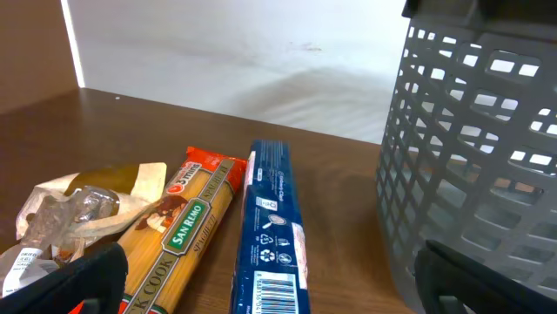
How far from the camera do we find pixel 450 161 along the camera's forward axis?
0.689 ft

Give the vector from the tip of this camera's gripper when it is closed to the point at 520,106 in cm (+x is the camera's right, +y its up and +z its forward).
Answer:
(13.7, 6.2, 6.3)

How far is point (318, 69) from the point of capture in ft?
1.870

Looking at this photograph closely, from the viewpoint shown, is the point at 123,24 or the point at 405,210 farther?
the point at 123,24

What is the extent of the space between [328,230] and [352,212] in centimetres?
5.8

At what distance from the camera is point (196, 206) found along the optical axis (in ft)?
1.045

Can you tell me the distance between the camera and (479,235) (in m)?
0.202

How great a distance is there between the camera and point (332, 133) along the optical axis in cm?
63.2

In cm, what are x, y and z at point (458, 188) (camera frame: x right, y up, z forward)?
(13.2, -2.3, 20.7)

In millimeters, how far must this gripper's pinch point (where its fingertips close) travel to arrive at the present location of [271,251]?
139

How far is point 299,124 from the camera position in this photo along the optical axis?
634 mm

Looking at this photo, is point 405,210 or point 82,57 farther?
point 82,57

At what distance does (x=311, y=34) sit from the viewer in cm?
54.2

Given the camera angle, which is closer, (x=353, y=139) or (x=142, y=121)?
(x=142, y=121)

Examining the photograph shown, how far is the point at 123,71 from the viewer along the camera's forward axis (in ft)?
2.111

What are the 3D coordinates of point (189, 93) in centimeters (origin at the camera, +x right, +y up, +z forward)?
(-20.7, 14.5, 64.3)

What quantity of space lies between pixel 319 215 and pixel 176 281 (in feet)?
0.673

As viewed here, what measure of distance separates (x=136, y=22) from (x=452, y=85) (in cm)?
61.6

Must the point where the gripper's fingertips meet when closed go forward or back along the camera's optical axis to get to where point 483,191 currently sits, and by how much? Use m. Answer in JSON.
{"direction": "forward", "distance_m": 0.090}

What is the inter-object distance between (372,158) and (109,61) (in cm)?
62.0

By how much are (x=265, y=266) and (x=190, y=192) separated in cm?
16.0

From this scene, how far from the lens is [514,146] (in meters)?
0.163

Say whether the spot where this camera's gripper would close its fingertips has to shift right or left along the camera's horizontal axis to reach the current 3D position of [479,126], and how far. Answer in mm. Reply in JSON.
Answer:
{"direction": "right", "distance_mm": 131}

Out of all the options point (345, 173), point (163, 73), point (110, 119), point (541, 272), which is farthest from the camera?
point (163, 73)

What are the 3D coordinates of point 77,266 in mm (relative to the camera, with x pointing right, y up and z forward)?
(-52, -28, 71)

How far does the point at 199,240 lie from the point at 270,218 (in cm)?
8.4

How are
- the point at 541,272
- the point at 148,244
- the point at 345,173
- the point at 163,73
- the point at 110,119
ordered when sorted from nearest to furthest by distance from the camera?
the point at 541,272
the point at 148,244
the point at 345,173
the point at 110,119
the point at 163,73
